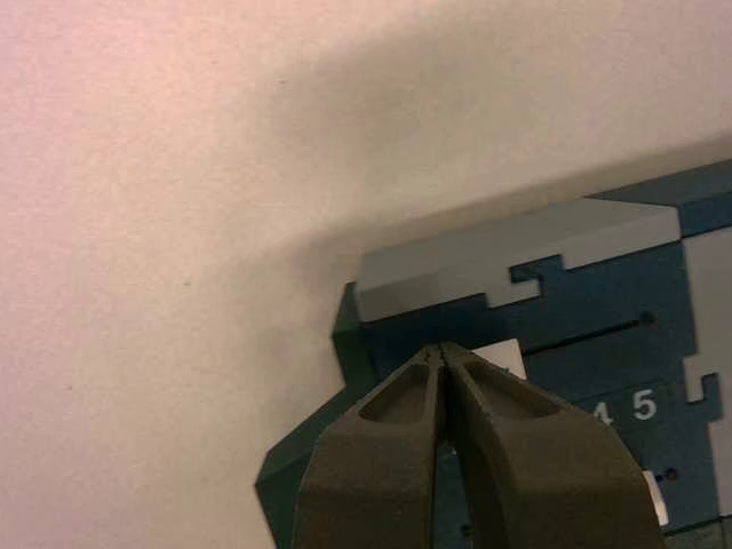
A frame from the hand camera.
How far off is the spot at pixel (452, 518) from the spot at pixel (291, 472)?
1. 3 cm
2. 5 cm
=> 2.
Length of the straight line joining the spot at pixel (412, 271) and the spot at pixel (33, 356)?
1. 38 cm
2. 20 cm
3. 10 cm
=> 2.
Tell me the distance between the camera and the spot at pixel (291, 472).
1. 80 cm
2. 46 cm
3. 16 cm
4. 27 cm
=> 3.
The spot at pixel (28, 523) from the spot at pixel (209, 396), distance?
1. 35 cm
2. 11 cm
3. 60 cm
4. 20 cm
=> 2.
Which one is more in the foreground, the spot at pixel (209, 396) or the spot at pixel (412, 271)?
1. the spot at pixel (209, 396)
2. the spot at pixel (412, 271)
=> 2.
The spot at pixel (452, 518) or the spot at pixel (28, 523): which one is farther away from the camera?
1. the spot at pixel (452, 518)
2. the spot at pixel (28, 523)
=> 2.
Estimate the distance between the camera and the spot at pixel (556, 149).
1. 61 cm
2. 22 cm
3. 37 cm
4. 13 cm
=> 2.
